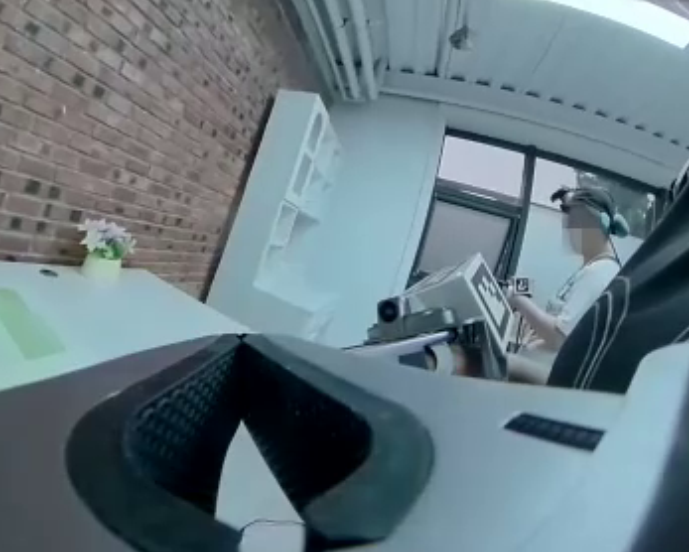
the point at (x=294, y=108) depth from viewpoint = 5 ft
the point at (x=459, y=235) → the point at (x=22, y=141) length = 11 ft
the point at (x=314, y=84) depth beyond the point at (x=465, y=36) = 2 ft
